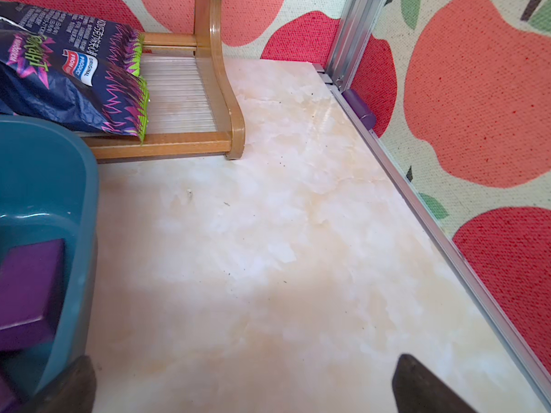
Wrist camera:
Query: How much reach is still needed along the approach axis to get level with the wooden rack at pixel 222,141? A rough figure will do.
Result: 17 cm ahead.
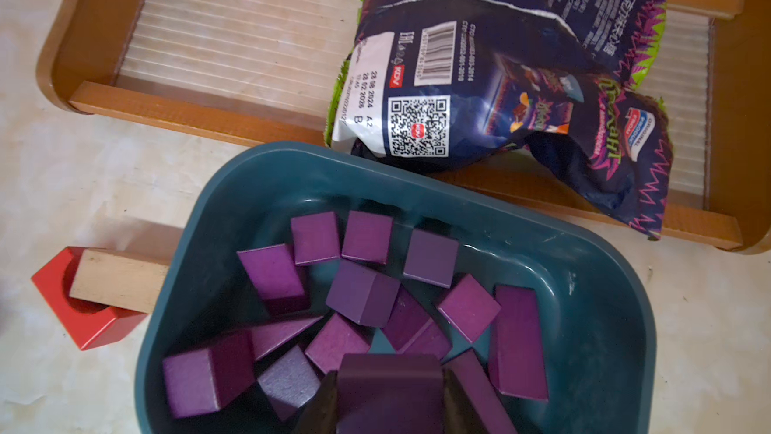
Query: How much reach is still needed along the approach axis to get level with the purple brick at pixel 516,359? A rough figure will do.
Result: 7 cm ahead.
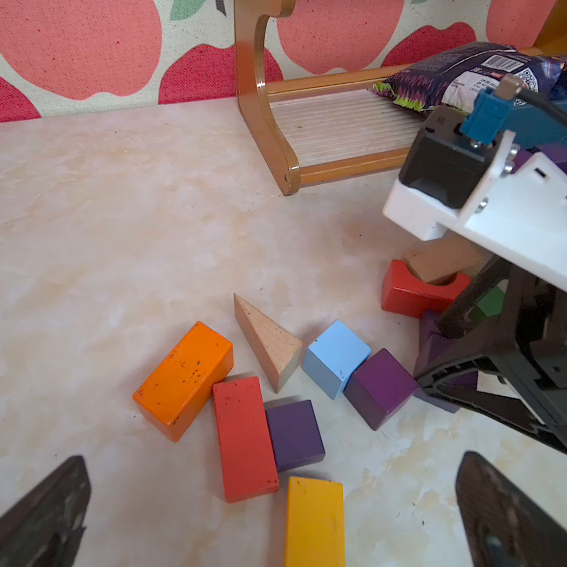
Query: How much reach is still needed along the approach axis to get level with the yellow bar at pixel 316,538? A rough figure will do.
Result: 4 cm ahead.
